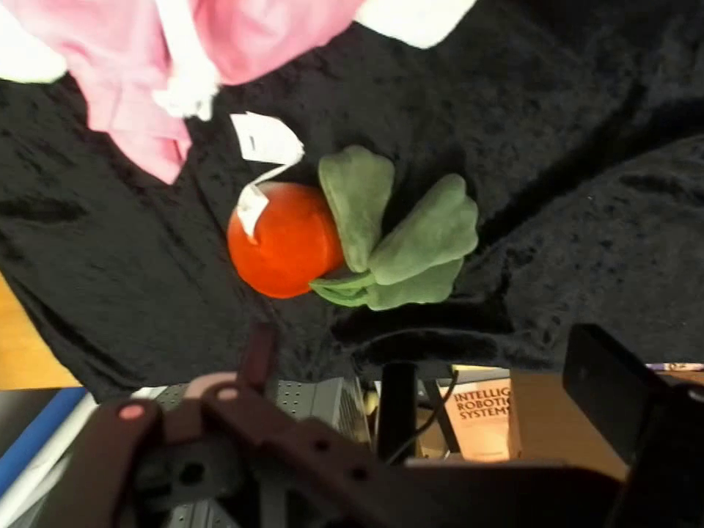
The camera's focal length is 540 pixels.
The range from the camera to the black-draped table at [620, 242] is 370 millimeters.
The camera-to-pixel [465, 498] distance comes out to 88 millimeters.
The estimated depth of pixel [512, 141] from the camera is 336 millimeters.
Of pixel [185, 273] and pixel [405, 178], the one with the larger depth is pixel [185, 273].
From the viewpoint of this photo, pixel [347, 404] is 1337 millimeters away.
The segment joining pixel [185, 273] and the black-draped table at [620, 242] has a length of 318 millimeters.
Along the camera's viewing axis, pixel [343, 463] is 87 millimeters out.
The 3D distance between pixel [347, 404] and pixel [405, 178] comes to 1061 millimeters.
